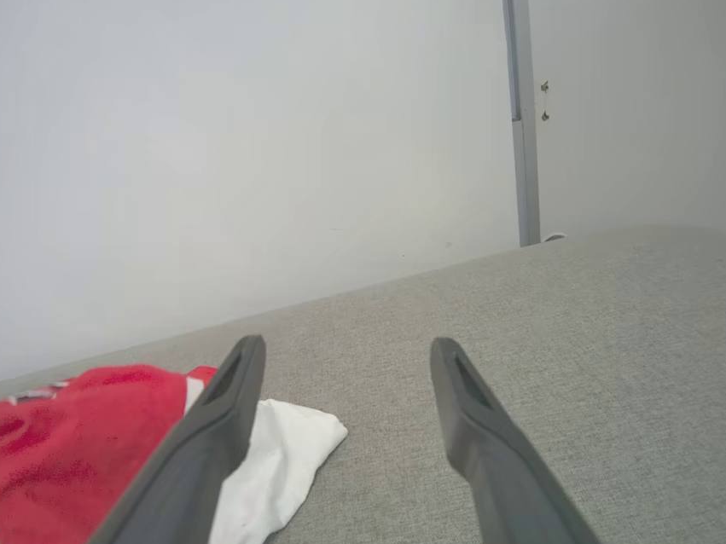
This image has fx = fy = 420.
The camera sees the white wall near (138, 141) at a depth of 47.3 centimetres.
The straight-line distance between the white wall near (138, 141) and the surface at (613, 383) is 50.8 centimetres.
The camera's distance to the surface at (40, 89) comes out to 43.7 centimetres.
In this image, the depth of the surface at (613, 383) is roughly 24.1 centimetres.
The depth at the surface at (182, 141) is 48.0 centimetres.
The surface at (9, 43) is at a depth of 41.6 centimetres.
